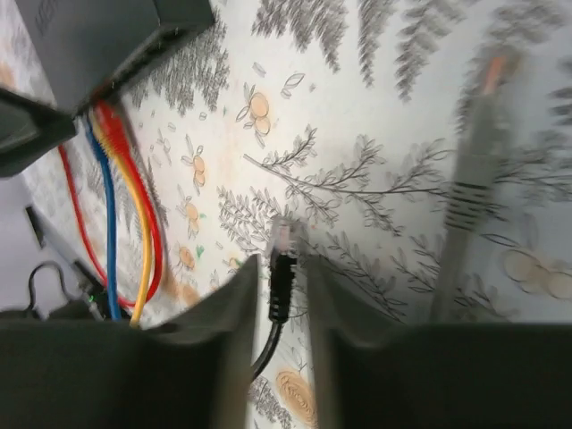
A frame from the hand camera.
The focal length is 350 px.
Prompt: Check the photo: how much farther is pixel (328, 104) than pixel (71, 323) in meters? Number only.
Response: 0.084

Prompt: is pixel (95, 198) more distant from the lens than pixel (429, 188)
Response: Yes.

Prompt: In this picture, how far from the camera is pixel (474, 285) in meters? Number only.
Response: 0.106

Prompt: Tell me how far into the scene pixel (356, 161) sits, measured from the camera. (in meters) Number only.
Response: 0.119

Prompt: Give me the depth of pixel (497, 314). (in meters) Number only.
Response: 0.104

